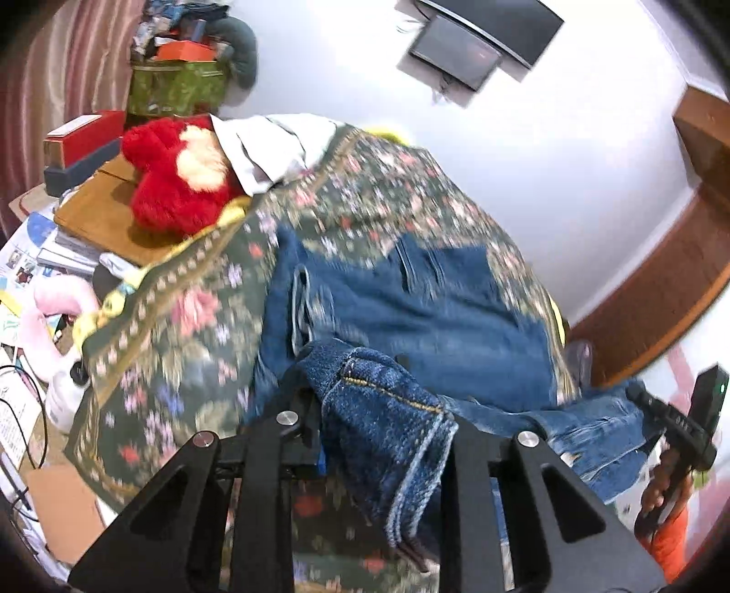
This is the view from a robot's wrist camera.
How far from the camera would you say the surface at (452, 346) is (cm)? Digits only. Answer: 39.8
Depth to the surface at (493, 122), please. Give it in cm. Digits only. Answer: 120.6
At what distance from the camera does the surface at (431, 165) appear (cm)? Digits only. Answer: 76.6
